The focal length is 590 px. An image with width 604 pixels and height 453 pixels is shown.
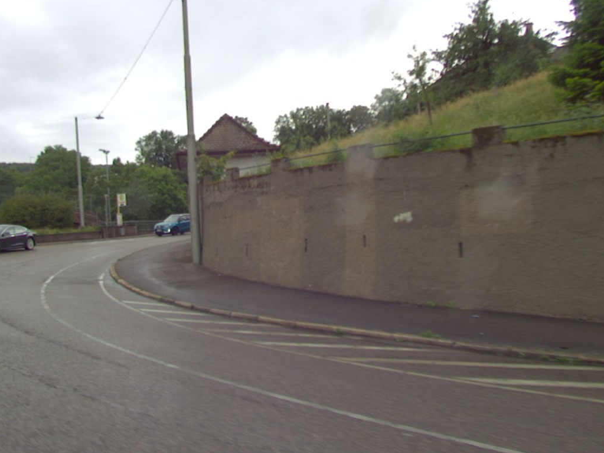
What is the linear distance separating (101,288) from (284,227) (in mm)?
7013

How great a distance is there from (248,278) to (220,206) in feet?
10.7

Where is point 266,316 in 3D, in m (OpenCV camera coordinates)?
(-0.74, 1.79, 12.15)

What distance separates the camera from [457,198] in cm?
1176

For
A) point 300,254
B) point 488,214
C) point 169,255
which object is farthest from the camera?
point 169,255

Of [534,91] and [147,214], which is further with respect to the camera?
[147,214]

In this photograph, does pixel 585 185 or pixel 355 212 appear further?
pixel 355 212

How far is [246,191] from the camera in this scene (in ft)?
56.3

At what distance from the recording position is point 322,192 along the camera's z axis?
46.8 feet

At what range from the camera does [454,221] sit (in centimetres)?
1177

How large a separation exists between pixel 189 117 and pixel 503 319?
46.2 feet

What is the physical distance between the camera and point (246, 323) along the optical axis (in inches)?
435

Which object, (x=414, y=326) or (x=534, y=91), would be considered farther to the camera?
(x=534, y=91)

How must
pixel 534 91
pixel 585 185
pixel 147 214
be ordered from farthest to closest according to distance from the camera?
pixel 147 214, pixel 534 91, pixel 585 185

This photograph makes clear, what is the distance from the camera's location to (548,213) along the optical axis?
1074 centimetres

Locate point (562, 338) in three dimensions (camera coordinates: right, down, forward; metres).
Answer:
(3.90, 1.64, 9.32)

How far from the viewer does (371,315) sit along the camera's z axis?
11756 mm

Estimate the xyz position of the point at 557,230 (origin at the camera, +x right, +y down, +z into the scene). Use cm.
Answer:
(435, 6, 1064)

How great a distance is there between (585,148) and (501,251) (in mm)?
2183

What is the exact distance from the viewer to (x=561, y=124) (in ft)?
43.0

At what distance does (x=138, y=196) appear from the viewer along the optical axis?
7657 centimetres

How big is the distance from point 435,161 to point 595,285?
3.61 meters

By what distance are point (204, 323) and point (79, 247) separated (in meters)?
33.1
